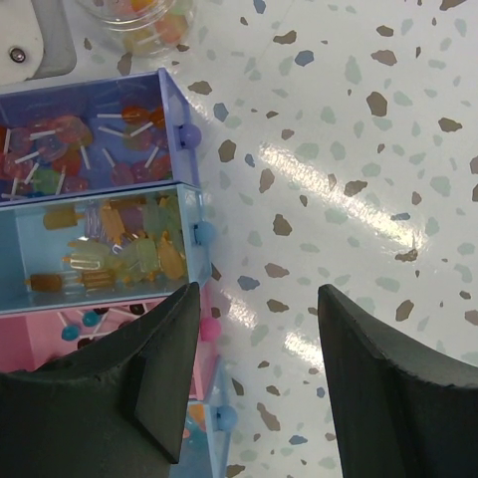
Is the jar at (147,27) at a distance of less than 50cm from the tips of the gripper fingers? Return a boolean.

true

